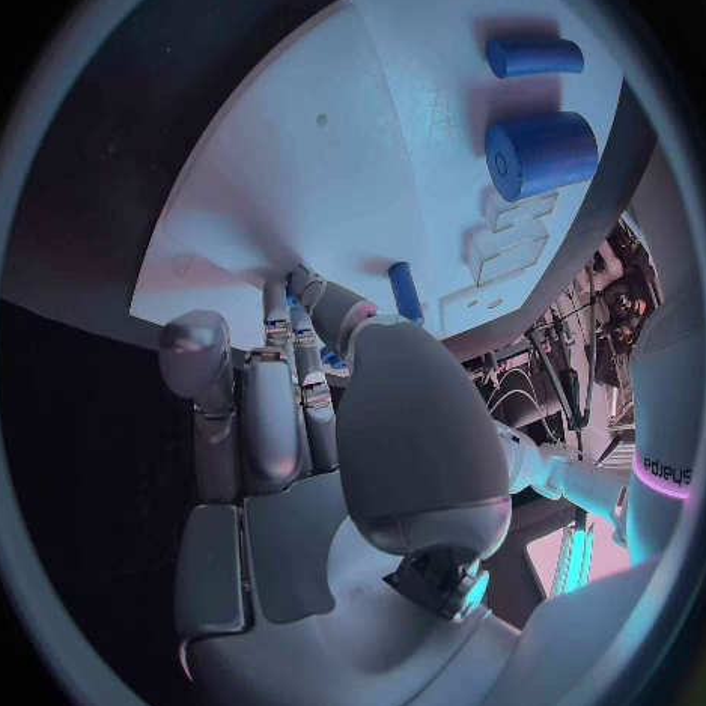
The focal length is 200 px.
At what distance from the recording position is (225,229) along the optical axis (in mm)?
87

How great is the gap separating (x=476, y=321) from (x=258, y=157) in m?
0.34

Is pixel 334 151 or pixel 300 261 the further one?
pixel 300 261

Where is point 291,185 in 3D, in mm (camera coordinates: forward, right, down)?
(81, -29, -64)

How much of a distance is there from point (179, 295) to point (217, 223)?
82mm

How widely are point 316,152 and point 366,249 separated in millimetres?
65

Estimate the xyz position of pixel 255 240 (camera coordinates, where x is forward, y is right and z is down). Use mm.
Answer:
(98, -55, -51)

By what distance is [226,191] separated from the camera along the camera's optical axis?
7.1 centimetres

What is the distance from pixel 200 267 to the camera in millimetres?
110

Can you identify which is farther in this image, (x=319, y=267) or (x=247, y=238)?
(x=319, y=267)

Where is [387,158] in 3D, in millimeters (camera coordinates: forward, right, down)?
(79, 17, -75)

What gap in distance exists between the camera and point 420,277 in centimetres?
17.1

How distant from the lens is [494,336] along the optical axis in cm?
45.3

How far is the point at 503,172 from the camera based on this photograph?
0.222ft

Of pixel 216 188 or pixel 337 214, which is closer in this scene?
pixel 216 188

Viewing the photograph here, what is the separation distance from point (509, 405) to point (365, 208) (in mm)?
1731

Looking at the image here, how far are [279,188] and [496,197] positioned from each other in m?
0.13

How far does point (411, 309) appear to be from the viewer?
12.6cm

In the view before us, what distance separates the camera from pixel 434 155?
0.262 ft

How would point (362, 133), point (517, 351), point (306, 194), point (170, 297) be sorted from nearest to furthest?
point (362, 133) → point (306, 194) → point (170, 297) → point (517, 351)

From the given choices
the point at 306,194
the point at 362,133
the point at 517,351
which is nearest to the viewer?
the point at 362,133

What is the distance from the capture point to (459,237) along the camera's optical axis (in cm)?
13.5

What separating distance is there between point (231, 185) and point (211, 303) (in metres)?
0.10
